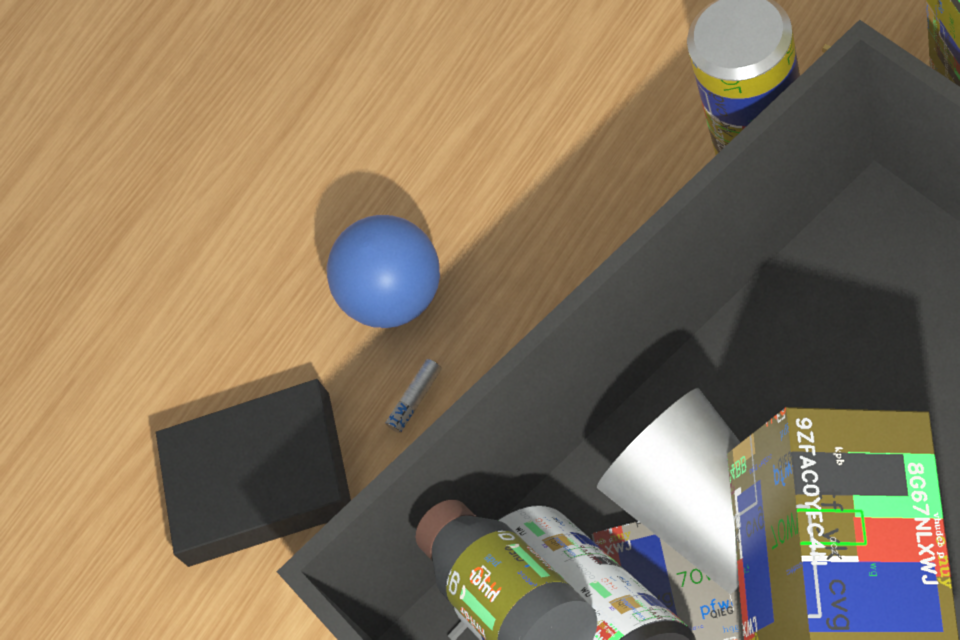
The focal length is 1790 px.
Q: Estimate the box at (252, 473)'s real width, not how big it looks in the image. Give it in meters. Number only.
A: 0.102
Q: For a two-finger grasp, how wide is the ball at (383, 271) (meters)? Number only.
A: 0.062
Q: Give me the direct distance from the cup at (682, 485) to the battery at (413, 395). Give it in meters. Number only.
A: 0.203
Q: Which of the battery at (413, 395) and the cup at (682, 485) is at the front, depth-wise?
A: cup
